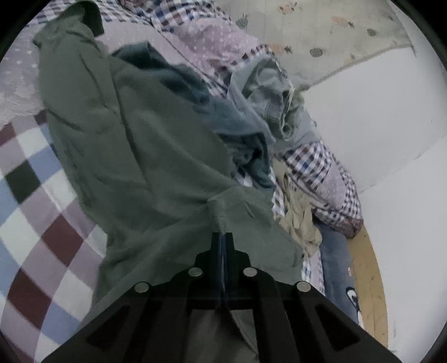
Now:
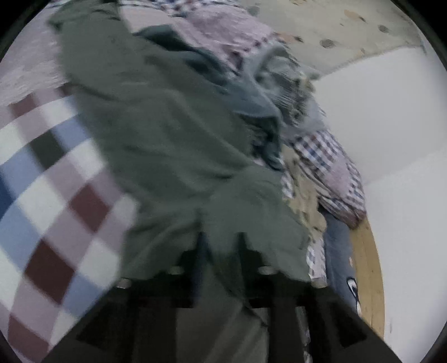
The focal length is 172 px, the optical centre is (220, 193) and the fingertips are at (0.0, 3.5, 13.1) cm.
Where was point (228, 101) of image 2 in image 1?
[207, 120]
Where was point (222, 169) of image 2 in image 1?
[202, 193]
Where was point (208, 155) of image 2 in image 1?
[186, 179]
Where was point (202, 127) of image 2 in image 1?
[178, 151]
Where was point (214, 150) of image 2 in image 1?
[191, 174]
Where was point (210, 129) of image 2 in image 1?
[188, 152]
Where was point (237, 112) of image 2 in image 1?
[218, 131]
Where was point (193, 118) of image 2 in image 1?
[170, 141]
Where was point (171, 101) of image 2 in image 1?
[146, 124]
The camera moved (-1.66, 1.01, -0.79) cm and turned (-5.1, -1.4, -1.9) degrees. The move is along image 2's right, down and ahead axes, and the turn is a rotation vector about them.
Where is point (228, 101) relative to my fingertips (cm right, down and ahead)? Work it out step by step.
Match in image 1: (207, 120)
Lens distortion: too large to triangulate
Estimated depth ≈ 18.9 cm
Right of the camera ≈ 1.0 cm
Down from the camera ≈ -11.3 cm
From the fingertips = (right, down, depth) - fingertips = (1.0, -11.3, 18.9) - (0.0, 3.5, 13.1) = (1.0, -14.8, 5.8) cm
Between the fingers? no
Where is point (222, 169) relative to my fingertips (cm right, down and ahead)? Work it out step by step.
Match in image 1: (202, 193)
Lens distortion: small
Without the rotation = (202, 193) rotated by (5.1, 1.4, 1.9) degrees = (206, 177)
Disparity in x = 206 - 222 = -16 px
Pixels from centre = 206 - 220 = -14 px
Depth = (focal length · move right - pixels from centre · move ahead) / disparity = (172 · (-1.66) - (-14) · (-0.79)) / (-16) = (-285.52 - 11.06) / (-16) = -296.58 / (-16) = 18.5 cm
Right of the camera = (x - centre x) · depth / focal length = (222 - 220) · 18.5 / 172 = 0.2 cm
Down from the camera = (y - centre y) · depth / focal length = (169 - 193) · 18.5 / 172 = -2.6 cm
From the fingertips = (right, down, depth) - fingertips = (0.2, -2.6, 18.5) - (0.0, 3.5, 13.1) = (0.2, -6.1, 5.4) cm
Between the fingers? no
